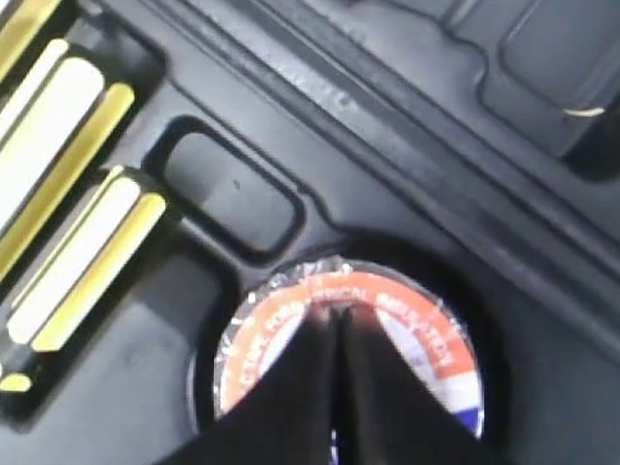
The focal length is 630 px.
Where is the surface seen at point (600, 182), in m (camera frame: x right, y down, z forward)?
(0.052, -0.009, 0.112)

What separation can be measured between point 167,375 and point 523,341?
70 millimetres

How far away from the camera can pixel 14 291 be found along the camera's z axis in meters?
0.141

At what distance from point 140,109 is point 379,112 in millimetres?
56

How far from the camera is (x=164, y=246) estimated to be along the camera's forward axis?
0.137 m

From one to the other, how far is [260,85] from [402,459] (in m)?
0.073

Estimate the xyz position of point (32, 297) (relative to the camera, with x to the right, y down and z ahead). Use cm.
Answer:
(-5.6, 1.3, 13.1)

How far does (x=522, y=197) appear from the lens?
0.112 meters

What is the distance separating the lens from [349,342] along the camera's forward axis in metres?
0.101

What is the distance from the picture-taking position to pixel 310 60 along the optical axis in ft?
0.374

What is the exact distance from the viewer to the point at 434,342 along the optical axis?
0.116 m

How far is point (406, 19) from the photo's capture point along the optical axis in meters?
0.111

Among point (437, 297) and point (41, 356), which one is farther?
point (41, 356)

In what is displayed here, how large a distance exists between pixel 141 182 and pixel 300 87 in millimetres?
38

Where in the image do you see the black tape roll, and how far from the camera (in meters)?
[418, 327], 0.116 meters

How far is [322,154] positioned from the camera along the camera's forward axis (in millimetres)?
118

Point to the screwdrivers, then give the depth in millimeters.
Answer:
(32, 186), 129 millimeters

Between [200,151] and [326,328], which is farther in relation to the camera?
[200,151]
